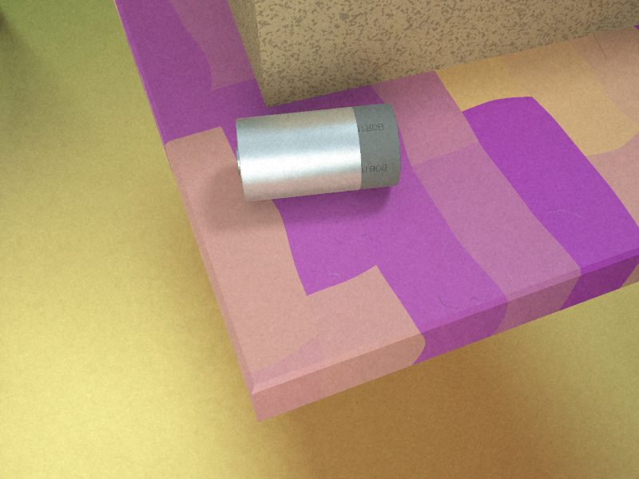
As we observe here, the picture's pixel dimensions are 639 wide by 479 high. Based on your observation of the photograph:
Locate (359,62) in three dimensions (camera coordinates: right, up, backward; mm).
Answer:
(18, 79, -312)

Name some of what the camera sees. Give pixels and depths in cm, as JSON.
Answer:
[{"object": "battery", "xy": [318, 152], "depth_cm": 26.2}]

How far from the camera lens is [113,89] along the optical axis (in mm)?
1447

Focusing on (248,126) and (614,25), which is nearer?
(248,126)

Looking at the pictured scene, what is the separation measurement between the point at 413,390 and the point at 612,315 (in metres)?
0.35

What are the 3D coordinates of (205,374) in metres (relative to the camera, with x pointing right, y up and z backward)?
(-0.175, -0.206, -1.072)

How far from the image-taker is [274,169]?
0.861ft

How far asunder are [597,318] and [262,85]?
950 millimetres

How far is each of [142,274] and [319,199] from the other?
3.104 feet

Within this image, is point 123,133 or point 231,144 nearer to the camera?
point 231,144

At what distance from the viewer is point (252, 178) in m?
0.26

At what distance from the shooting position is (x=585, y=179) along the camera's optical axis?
0.29 metres

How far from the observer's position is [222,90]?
1.064 ft

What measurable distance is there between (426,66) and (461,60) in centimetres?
1.7

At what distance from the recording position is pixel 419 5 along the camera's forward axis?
29.7 centimetres

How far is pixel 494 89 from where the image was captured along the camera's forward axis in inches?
12.66

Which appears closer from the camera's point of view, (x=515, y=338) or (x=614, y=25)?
(x=614, y=25)

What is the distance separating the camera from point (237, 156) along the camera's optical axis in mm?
271
